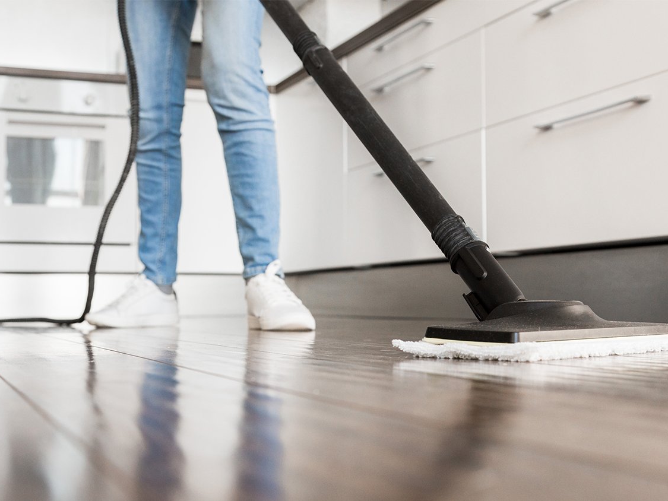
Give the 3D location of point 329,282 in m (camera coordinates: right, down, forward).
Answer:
(-0.02, 0.11, 2.80)

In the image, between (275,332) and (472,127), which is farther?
(472,127)

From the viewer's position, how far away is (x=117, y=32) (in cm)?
363

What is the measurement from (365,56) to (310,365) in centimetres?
203

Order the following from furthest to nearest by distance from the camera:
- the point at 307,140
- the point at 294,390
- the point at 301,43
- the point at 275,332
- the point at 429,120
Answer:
1. the point at 307,140
2. the point at 429,120
3. the point at 275,332
4. the point at 301,43
5. the point at 294,390

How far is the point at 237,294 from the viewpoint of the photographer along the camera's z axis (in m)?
3.08

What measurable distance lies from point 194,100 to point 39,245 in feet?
2.68

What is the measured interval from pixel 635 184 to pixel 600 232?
0.43 feet

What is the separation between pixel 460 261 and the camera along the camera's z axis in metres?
0.79

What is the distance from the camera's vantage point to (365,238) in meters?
2.50

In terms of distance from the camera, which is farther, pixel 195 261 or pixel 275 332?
pixel 195 261

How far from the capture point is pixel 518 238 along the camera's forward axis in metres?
1.88

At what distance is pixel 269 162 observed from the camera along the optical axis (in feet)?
4.86

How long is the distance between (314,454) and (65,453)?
0.25ft

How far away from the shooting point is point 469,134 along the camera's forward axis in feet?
6.72

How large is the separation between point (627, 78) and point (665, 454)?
4.92ft

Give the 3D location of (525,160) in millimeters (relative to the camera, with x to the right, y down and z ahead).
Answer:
(455, -214, 1859)

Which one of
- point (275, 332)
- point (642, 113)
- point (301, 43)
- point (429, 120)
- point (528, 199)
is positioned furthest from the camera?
point (429, 120)

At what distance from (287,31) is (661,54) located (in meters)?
0.82

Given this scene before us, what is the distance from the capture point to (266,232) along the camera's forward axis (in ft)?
4.74

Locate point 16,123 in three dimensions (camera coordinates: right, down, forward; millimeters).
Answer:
(-1146, -459, 2774)

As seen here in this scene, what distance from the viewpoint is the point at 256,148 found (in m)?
1.46

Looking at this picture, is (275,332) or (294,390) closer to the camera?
(294,390)
